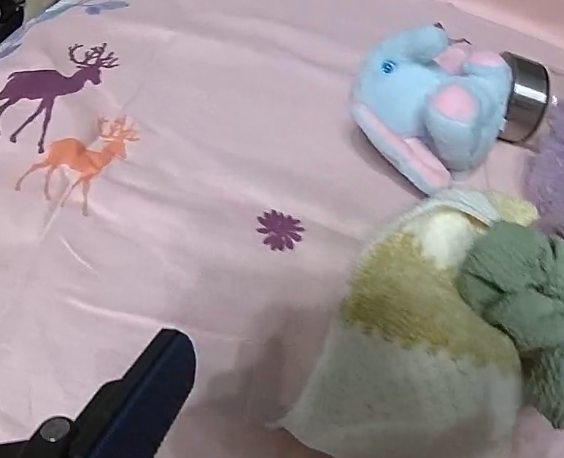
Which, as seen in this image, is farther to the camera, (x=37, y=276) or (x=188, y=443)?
(x=37, y=276)

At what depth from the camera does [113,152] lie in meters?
0.245

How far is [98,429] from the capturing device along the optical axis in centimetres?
7.4

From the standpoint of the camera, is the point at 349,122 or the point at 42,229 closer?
the point at 42,229

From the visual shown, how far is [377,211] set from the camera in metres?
0.247

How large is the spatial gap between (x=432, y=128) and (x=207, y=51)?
18.1 cm

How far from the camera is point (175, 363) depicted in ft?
0.342

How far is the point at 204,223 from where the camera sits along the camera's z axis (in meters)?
0.227

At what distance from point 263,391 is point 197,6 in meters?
0.316

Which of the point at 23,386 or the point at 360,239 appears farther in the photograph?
the point at 360,239

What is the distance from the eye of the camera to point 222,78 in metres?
0.298

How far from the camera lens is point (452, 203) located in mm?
193

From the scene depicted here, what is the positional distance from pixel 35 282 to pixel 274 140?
160 mm

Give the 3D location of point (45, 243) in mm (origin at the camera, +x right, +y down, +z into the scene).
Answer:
(-122, 9, 205)

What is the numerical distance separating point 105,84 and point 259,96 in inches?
4.25

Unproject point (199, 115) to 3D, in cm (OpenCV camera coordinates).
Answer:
(-5.4, -7.0, 27.3)

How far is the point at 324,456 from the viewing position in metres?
0.165
